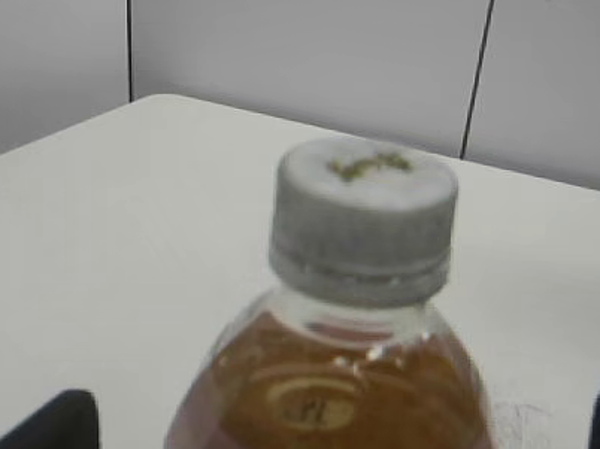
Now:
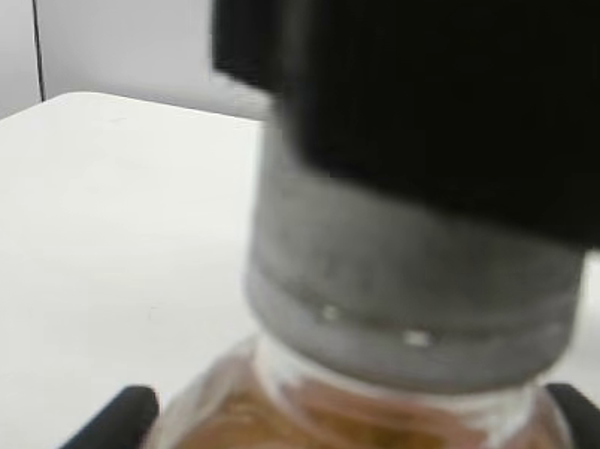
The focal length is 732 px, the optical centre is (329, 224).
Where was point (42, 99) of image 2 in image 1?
[130, 99]
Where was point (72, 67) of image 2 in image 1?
[160, 71]
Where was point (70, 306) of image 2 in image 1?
[153, 284]
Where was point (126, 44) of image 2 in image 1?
[208, 51]
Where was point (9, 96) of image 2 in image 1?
[102, 94]
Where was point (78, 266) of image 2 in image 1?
[160, 250]
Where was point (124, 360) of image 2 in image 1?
[196, 332]
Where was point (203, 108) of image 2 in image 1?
[275, 113]
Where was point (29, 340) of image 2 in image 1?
[118, 310]
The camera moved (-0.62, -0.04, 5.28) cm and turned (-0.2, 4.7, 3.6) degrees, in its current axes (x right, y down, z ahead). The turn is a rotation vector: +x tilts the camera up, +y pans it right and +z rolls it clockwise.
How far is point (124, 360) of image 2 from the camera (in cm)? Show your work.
Match in image 1: (196, 332)
Lens distortion: small
With the camera's turn undone = (196, 332) rotated by (0.2, -4.7, -3.6) degrees = (140, 342)
Disparity in y = 342 - 360 = -18 px
Pixels from centre = 342 - 224 = 118 px
Depth = (focal length * move down - pixels from centre * move ahead) / disparity = (732 * (-0.04) - 118 * 5.28) / (-18) = (-29.28 - 623.04) / (-18) = -652.32 / (-18) = 36.2 cm
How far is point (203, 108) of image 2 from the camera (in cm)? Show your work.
Match in image 1: (275, 113)
Lens distortion: small
With the camera's turn undone = (275, 113) rotated by (0.2, -4.7, -3.6) degrees = (207, 115)
Disparity in y = 115 - 108 = 7 px, too small to triangulate
Estimated depth: about 75.7 cm
